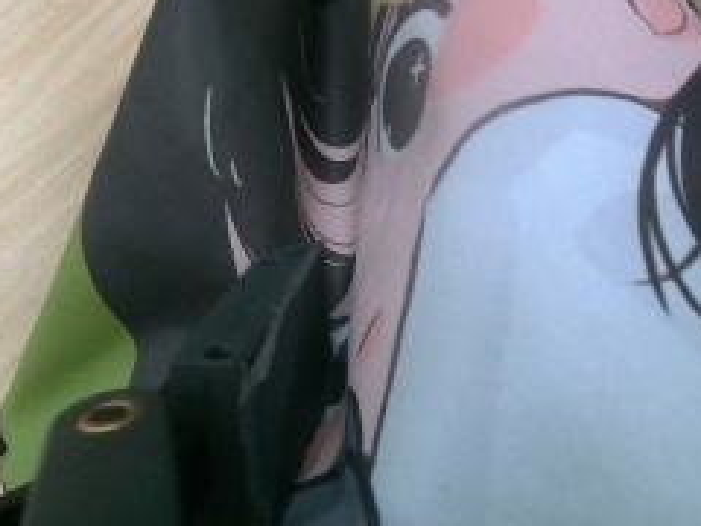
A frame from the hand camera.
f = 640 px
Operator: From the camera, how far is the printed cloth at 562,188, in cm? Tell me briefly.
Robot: Around 6.0 cm.
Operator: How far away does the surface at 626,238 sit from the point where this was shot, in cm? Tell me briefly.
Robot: Around 5.7 cm.
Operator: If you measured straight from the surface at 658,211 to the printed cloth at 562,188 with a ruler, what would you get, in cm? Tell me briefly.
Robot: About 1.0 cm.
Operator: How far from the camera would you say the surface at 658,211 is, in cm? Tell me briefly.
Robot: It's 5.8 cm away.
